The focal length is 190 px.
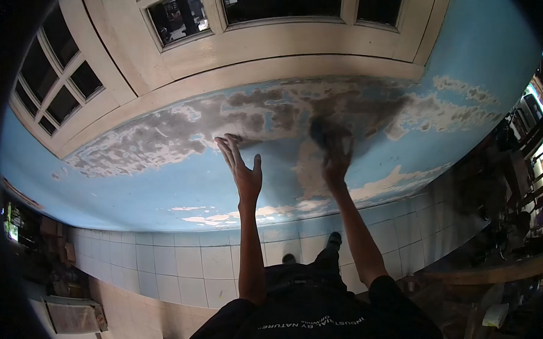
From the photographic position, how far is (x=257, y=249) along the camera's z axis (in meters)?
0.422

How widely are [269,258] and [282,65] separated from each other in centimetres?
146.5

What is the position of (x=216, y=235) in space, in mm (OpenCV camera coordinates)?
(-517, 604, 1584)

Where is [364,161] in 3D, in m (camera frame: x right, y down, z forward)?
(0.353, -0.032, 0.646)

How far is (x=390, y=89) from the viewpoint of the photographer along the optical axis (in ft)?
1.043

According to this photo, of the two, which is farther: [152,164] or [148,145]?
[152,164]

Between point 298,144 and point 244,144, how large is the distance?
0.476ft

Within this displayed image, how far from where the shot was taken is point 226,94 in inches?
12.67

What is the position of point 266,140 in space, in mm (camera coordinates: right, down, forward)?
(-14, -74, 476)

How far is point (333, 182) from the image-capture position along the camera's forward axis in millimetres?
482

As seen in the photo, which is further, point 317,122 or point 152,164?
point 152,164

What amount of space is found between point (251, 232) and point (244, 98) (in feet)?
0.984

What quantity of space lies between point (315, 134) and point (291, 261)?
1.234 meters

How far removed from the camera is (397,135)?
487mm

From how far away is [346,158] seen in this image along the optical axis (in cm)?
47.8

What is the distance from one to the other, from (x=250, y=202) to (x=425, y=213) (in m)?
1.879

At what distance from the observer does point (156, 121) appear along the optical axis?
0.347m

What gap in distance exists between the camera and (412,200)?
1.490m

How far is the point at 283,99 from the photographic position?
1.151ft

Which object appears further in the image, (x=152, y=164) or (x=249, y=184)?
(x=152, y=164)

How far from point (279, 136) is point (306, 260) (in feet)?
4.247
